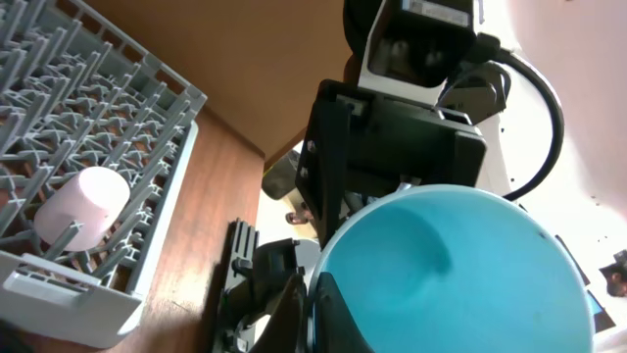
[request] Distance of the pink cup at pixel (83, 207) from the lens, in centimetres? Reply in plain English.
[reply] Along the camera's viewing axis, the pink cup at pixel (83, 207) is 34.0 centimetres out.
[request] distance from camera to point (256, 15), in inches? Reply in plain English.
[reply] In this image, the depth of point (256, 15) is roughly 27.1 inches.
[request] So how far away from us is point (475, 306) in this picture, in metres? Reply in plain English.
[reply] Point (475, 306) sits 0.136 metres from the camera.
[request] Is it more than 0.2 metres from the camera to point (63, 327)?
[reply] Yes
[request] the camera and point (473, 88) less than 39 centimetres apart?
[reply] Yes
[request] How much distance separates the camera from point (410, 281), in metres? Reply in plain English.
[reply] Along the camera's viewing axis, point (410, 281) is 0.147 metres out.
